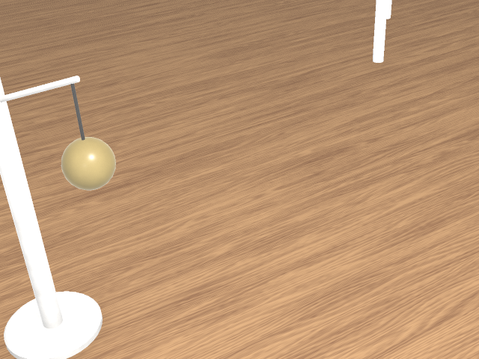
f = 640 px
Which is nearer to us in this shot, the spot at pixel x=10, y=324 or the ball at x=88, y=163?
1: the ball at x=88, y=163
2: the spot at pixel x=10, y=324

1

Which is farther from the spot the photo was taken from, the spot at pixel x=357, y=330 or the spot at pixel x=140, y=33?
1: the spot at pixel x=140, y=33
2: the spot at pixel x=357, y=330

1

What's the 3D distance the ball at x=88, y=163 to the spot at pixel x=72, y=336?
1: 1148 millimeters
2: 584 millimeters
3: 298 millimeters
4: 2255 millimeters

3

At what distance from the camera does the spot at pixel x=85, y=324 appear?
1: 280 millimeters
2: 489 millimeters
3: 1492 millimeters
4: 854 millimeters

4

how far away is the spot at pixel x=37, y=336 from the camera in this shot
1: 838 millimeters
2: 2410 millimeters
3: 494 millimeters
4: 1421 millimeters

1

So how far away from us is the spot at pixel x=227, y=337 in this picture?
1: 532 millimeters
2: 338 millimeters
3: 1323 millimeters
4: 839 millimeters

4

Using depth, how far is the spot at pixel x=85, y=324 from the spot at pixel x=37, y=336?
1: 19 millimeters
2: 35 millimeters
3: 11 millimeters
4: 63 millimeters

4

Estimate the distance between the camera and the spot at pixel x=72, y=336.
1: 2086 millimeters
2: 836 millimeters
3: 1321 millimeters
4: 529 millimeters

2

